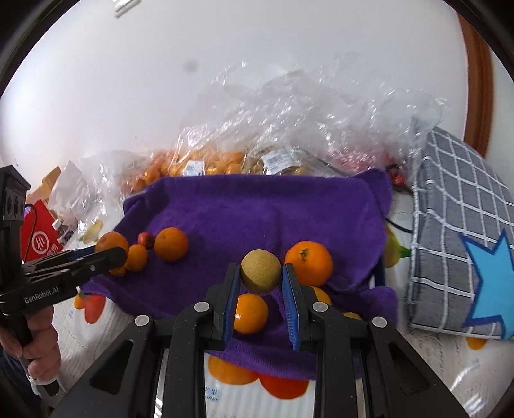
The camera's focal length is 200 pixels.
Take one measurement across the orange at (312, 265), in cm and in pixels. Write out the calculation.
Real size ≈ 4.1 cm
Endpoints: (296, 243), (325, 282)
Size in pixels = √((325 − 296)² + (282 − 243)²) = 49 px
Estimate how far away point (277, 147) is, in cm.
30.1
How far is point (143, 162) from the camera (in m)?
0.369
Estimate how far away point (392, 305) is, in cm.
10.9
